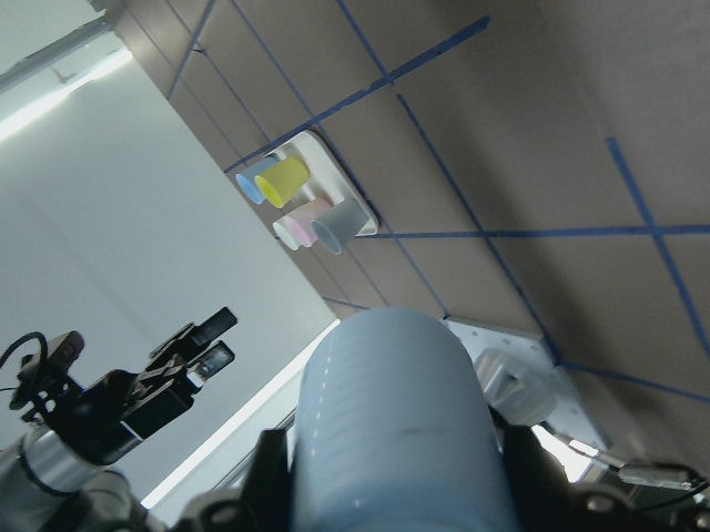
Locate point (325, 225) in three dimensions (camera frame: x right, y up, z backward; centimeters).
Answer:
(-5.4, 7.0, -88.5)

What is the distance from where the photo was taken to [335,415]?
0.13 metres

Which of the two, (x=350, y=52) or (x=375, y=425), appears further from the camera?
(x=350, y=52)

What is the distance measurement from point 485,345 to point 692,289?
445mm

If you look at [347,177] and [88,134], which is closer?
[347,177]

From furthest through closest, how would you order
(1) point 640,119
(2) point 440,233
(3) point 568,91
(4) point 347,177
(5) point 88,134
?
(5) point 88,134 > (4) point 347,177 > (2) point 440,233 > (3) point 568,91 > (1) point 640,119

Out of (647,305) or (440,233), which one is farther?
(440,233)

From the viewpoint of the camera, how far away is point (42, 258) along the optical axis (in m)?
2.21

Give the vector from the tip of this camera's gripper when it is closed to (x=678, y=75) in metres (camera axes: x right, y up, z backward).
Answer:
(0.219, 0.195, -0.209)

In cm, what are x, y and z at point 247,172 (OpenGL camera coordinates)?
(-22.4, 19.3, -105.8)

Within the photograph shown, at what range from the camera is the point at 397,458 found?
0.373 ft

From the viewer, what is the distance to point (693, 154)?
1.313 ft

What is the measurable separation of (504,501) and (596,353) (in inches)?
25.39

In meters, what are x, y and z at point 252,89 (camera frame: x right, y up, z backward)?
(-0.190, 0.321, -0.936)

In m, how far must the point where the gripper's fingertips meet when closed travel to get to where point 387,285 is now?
0.94

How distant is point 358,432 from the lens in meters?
0.12

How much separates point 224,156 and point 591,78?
1.09 metres

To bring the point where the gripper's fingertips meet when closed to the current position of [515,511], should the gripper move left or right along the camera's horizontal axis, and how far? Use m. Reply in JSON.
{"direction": "right", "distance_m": 0.024}

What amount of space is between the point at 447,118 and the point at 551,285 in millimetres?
253

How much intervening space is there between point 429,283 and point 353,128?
32.1 cm

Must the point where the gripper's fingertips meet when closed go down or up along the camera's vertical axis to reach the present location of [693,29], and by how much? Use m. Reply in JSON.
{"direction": "up", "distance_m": 0.216}

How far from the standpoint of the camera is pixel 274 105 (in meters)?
0.91

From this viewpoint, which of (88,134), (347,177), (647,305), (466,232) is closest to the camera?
(647,305)

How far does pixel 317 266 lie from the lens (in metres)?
1.40

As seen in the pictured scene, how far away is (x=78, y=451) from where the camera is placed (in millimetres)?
474

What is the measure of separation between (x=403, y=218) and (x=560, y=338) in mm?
301

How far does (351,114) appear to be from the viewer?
741 mm
